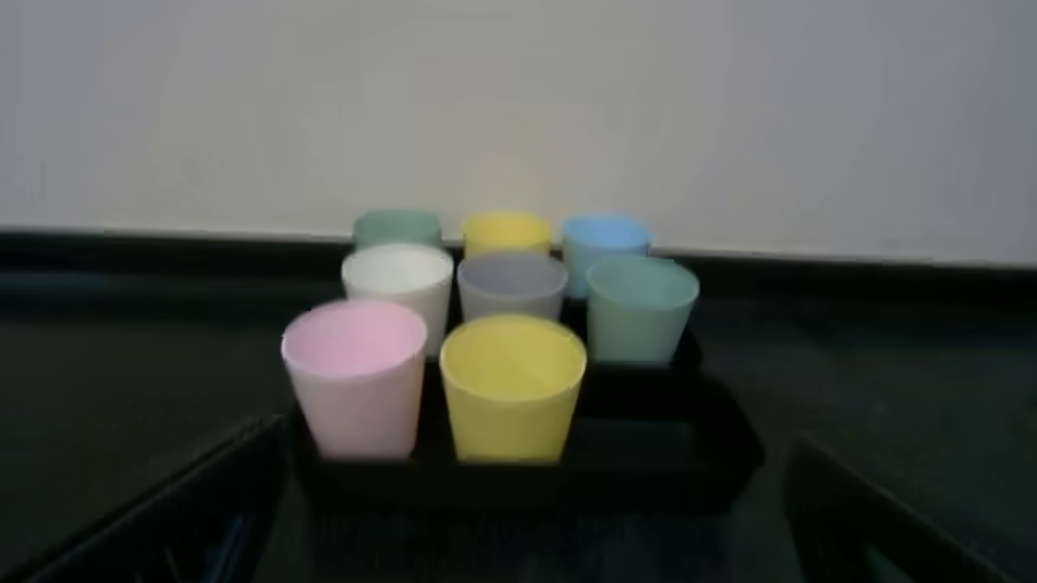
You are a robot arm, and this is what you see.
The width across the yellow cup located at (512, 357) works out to 6.4 centimeters.
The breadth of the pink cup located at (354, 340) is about 6.5 centimeters.
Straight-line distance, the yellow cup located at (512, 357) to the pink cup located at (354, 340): 9.2 centimeters.
